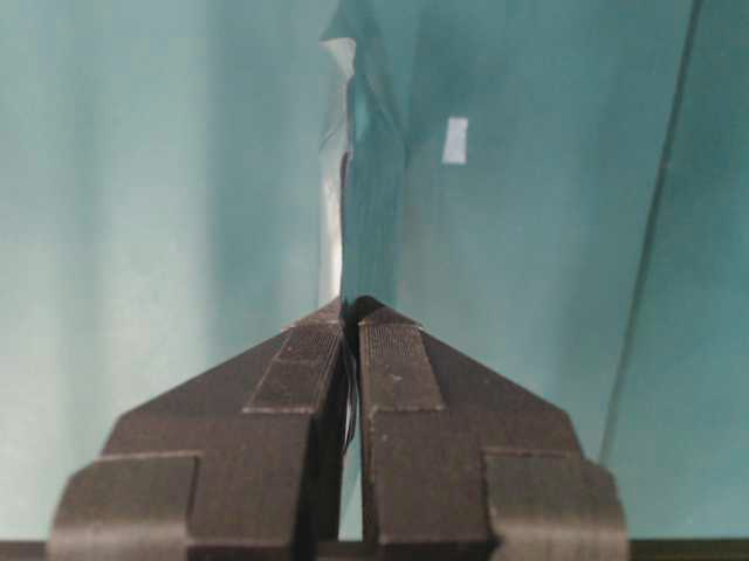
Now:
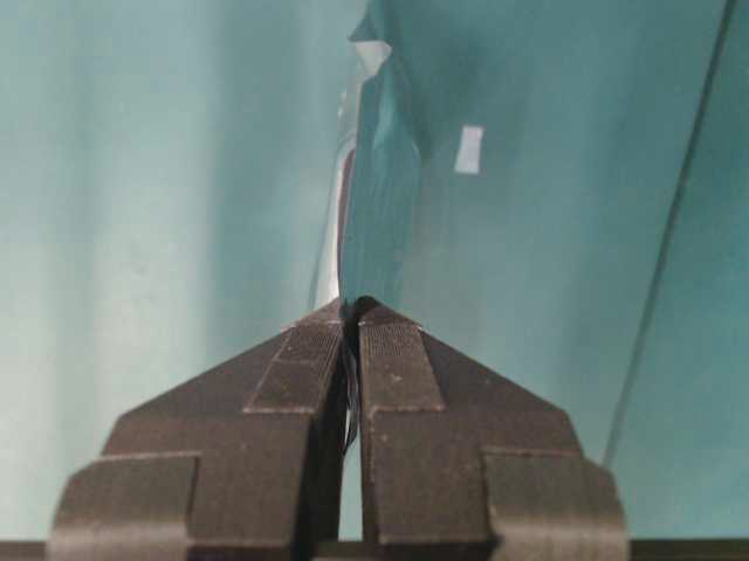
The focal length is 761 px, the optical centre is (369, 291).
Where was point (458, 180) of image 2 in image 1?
[446, 171]
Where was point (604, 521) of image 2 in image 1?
on the gripper
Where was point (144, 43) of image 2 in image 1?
[139, 49]
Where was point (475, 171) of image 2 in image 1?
[463, 161]
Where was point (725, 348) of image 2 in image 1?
[716, 332]
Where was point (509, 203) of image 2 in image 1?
[497, 194]
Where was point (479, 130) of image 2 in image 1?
[464, 121]
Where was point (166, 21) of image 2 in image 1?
[160, 27]
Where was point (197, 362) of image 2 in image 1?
[198, 360]
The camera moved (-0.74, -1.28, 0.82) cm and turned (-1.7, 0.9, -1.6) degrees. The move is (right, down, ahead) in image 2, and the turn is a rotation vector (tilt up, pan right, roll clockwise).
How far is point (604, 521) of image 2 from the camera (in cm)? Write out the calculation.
In image 1: it moves with the camera, so can't triangulate
Depth by eye ~ 7.8 cm
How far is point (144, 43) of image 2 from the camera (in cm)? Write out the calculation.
In image 1: (139, 49)
Lens distortion: small
With the camera's turn undone = (139, 49) rotated by (1.7, -0.9, 1.6) degrees = (131, 16)
Shift in y = 16 - 43 = -27 px
Pixels from centre = 16 - 291 = -275 px
Depth = (focal length * move down - pixels from centre * move ahead) / shift = (761 * (-1.28) - (-275) * 0.82) / (-27) = (-974.08 - (-225.5)) / (-27) = -748.58 / (-27) = 27.7 cm
